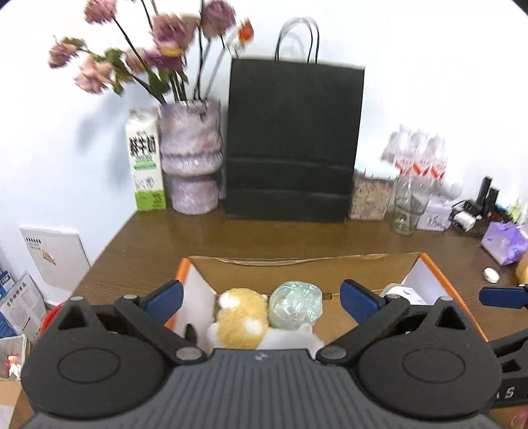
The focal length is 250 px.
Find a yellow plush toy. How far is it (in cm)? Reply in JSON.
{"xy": [241, 317], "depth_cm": 22.7}
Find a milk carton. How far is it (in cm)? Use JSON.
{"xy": [147, 165], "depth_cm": 48.6}
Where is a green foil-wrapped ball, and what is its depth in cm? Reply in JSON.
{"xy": [295, 305], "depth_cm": 24.7}
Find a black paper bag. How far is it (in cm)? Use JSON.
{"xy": [290, 142], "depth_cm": 45.0}
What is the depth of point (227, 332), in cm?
21.1
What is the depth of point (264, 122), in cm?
43.4
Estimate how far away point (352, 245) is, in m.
0.45
